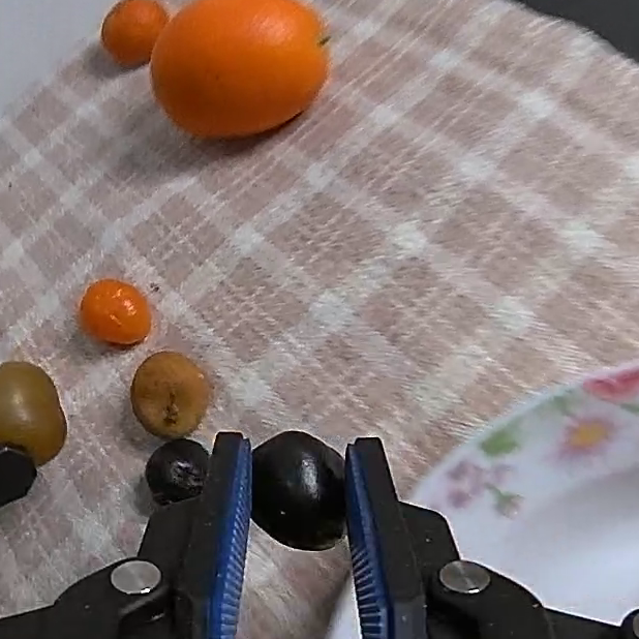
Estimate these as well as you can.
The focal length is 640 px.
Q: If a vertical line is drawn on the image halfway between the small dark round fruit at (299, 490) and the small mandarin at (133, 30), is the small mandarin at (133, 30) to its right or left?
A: left
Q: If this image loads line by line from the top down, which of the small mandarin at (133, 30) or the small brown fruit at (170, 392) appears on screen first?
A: the small mandarin
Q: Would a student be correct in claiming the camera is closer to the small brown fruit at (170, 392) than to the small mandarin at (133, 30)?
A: yes
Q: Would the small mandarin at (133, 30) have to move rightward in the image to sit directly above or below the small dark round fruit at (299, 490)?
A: yes
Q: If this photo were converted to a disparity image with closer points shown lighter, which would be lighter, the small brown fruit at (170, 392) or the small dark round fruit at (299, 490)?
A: the small dark round fruit
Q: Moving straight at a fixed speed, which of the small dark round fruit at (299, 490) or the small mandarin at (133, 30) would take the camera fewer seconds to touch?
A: the small dark round fruit
